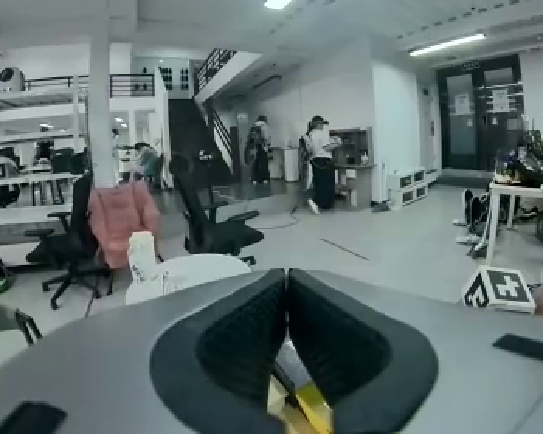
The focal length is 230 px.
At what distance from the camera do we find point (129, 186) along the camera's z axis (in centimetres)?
236.8

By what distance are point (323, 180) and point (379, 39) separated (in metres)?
2.542

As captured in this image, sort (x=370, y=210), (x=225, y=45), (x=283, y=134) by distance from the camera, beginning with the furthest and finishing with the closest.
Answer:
(x=283, y=134) > (x=370, y=210) > (x=225, y=45)

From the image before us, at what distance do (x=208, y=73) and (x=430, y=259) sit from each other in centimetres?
542.6

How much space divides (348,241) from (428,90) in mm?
3876

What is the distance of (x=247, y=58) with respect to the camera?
11.307 feet

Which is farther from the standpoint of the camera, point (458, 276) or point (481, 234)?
point (481, 234)

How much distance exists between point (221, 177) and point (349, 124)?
3049 millimetres

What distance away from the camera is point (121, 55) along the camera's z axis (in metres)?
5.851

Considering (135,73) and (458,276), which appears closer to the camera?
(458,276)

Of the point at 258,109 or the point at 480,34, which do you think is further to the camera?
the point at 258,109

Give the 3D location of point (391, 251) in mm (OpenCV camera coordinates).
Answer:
(1229, 405, 2324)

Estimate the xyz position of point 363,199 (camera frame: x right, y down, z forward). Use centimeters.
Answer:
(147.9, -24.5, 362.9)

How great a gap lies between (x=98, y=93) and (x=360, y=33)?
386.1 cm

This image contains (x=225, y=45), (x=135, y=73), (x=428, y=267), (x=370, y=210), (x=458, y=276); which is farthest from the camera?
(x=135, y=73)

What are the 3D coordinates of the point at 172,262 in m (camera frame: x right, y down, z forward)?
(-0.458, 0.227, 1.095)

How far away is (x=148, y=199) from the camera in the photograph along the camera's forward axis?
92.13 inches

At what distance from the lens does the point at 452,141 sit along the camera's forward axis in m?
4.200

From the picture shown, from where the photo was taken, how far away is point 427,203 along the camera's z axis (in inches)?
135.57

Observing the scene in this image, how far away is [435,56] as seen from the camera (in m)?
3.273

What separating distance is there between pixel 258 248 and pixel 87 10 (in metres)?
3.466

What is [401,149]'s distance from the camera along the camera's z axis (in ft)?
11.746

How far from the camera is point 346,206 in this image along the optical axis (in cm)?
387.6
